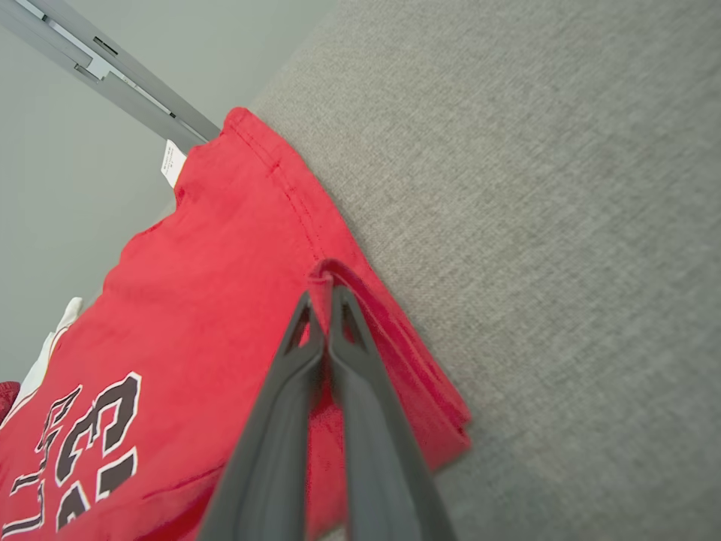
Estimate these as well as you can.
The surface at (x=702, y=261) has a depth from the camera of 83 mm.
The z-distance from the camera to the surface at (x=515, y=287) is 102 mm.
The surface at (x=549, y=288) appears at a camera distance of 97 mm.
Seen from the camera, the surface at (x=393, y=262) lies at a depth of 127 mm.
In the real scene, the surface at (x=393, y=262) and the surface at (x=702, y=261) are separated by 74 mm, point to point.
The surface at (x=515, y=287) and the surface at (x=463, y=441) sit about 41 mm from each other.
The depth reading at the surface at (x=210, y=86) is 588 mm.
